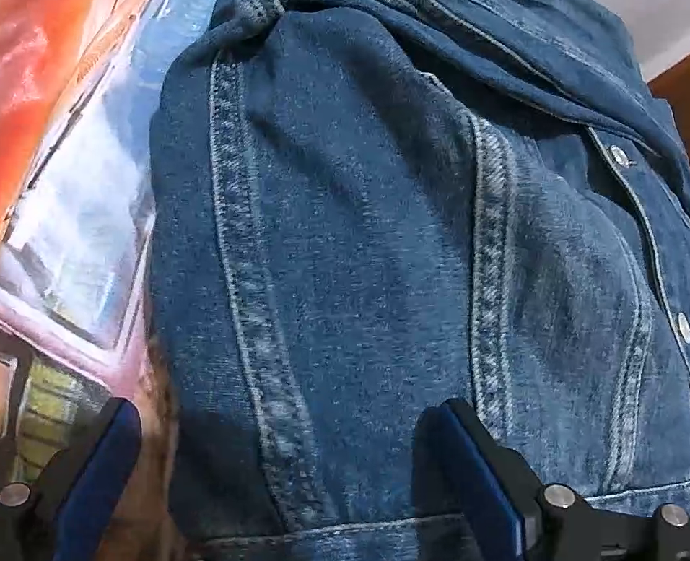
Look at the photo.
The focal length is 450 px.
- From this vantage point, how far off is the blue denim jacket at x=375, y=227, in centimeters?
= 12.3
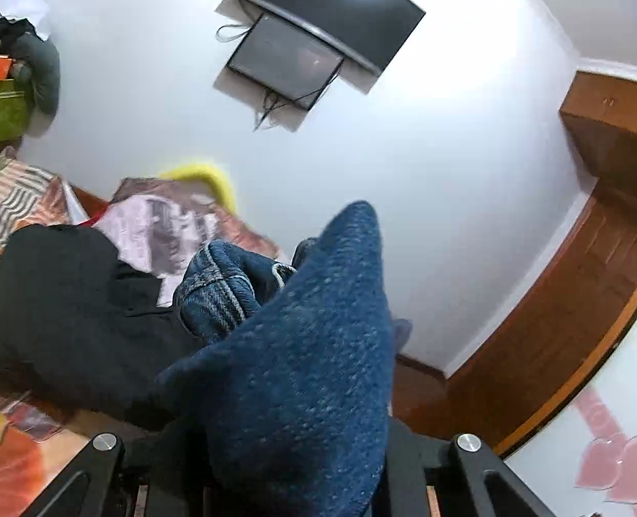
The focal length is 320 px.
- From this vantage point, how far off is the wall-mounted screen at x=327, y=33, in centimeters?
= 104.0
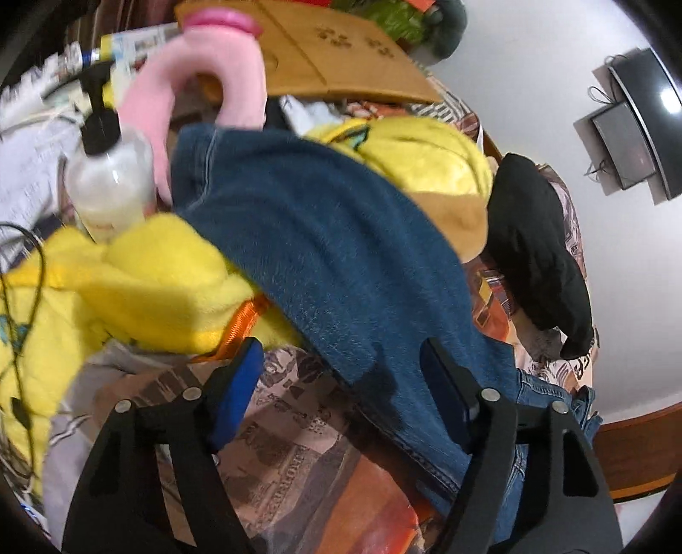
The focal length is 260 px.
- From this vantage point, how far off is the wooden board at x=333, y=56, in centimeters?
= 30.5
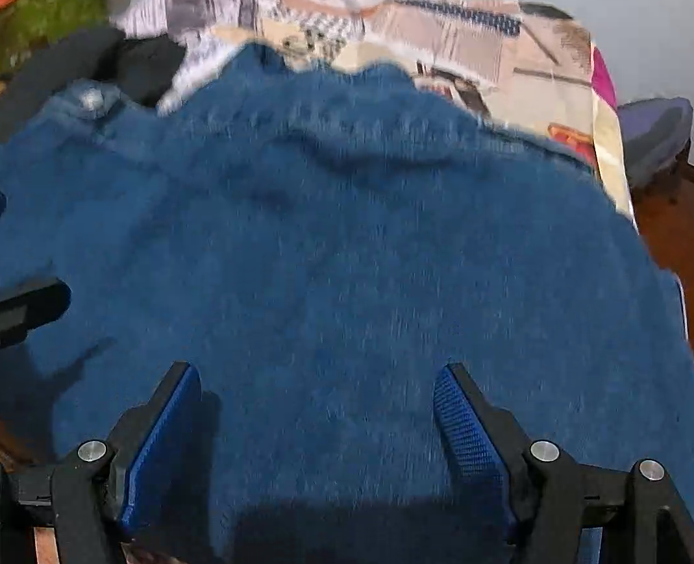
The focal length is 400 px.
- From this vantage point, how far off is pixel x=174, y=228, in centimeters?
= 19.6
